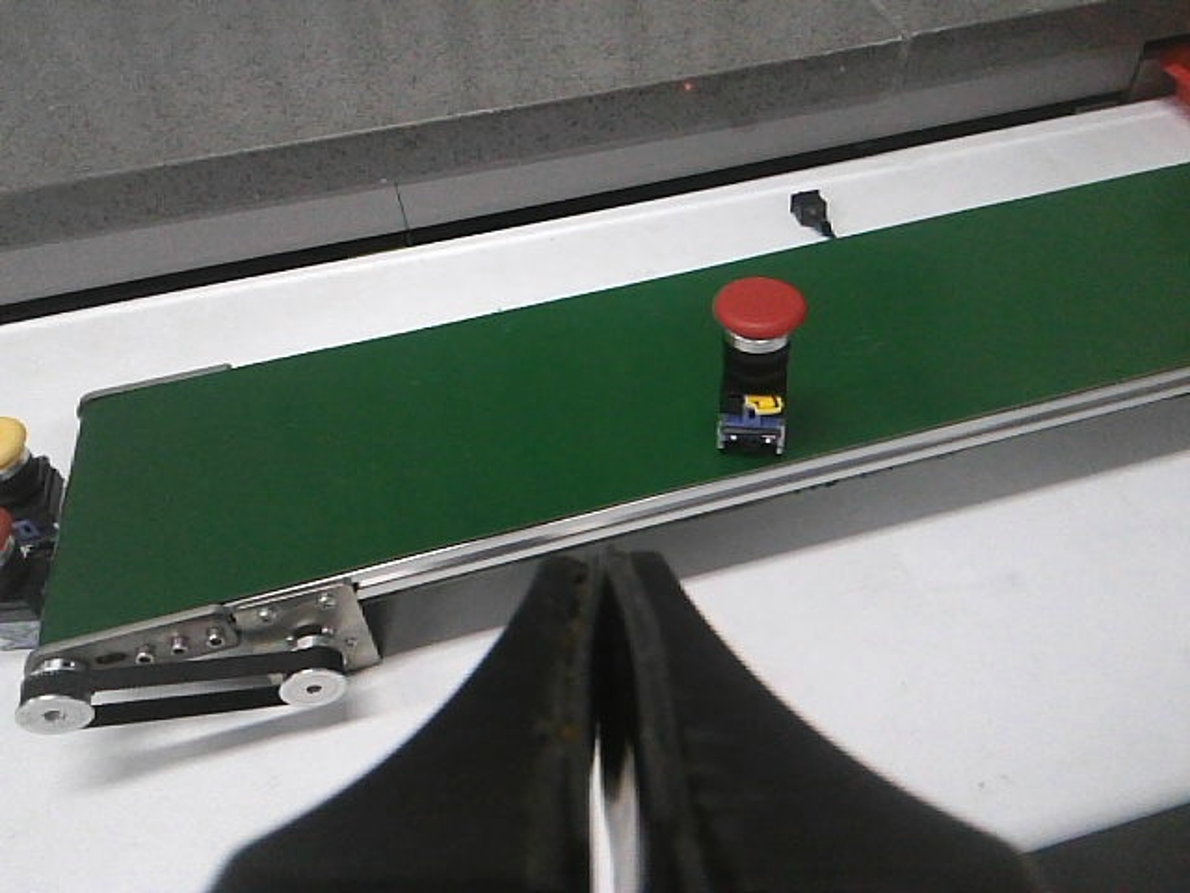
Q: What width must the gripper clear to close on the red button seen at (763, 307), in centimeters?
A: 3.8 centimeters
